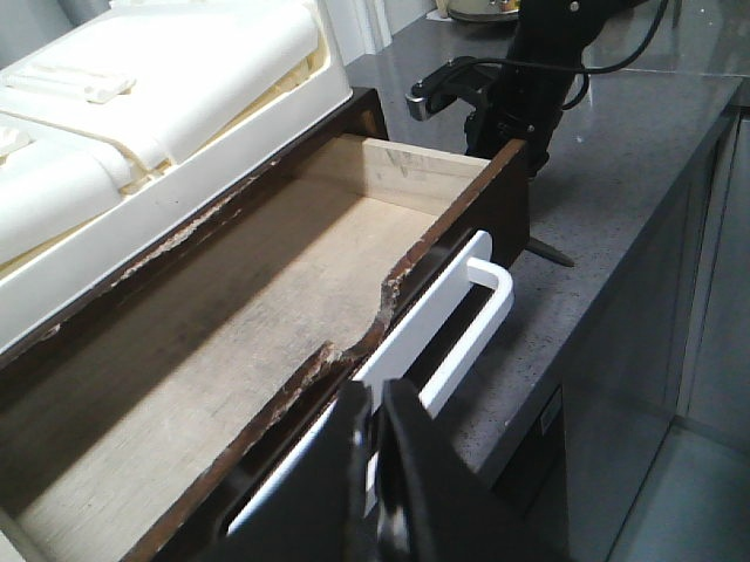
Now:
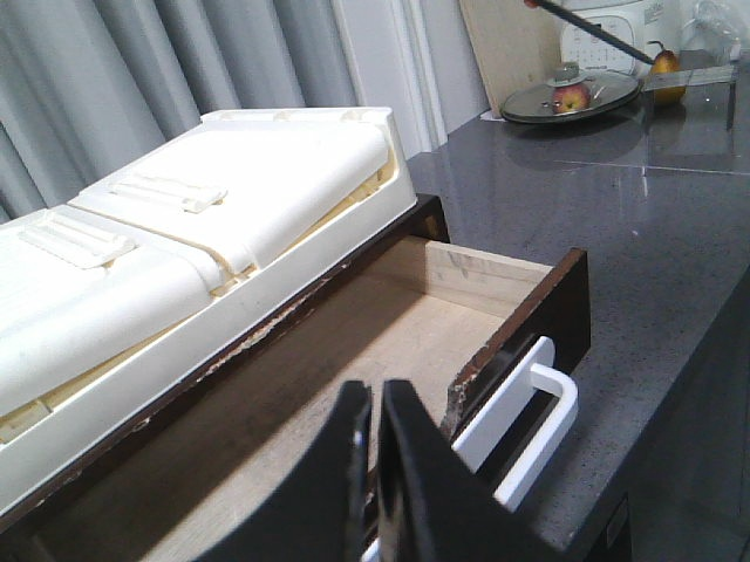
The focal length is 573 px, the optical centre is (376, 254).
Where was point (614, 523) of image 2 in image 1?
[548, 412]
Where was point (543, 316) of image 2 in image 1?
[480, 210]
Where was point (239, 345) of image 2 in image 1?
[158, 248]
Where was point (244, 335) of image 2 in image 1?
[163, 237]
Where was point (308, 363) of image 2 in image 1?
[242, 269]
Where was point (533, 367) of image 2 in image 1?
[470, 261]
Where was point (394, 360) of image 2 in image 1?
[331, 263]
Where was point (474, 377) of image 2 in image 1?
[408, 271]
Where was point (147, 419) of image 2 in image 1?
[56, 327]
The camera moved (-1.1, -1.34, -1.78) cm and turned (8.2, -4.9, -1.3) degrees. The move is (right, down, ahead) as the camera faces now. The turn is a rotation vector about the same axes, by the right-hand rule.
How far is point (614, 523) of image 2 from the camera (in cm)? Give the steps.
In image 1: (548, 412)
Lens distortion: small
Without the rotation = (548, 412) rotated by (-8.2, 4.9, 1.3) degrees = (609, 516)
Disparity in y = 516 - 523 = -7 px, too small to triangulate
Depth by eye: about 50.3 cm
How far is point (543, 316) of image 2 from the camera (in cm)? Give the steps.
In image 1: (480, 210)
Lens distortion: small
Without the rotation = (480, 210) rotated by (-8.2, 4.9, 1.3) degrees = (532, 295)
Disparity in y = 295 - 316 = -21 px
Pixels from centre = 295 - 254 = 41 px
Depth = (focal length * move down - pixels from centre * move ahead) / disparity = (573 * (-1.34) - 41 * (-1.78)) / (-21) = (-767.82 - (-72.98)) / (-21) = -694.84 / (-21) = 33.1 cm
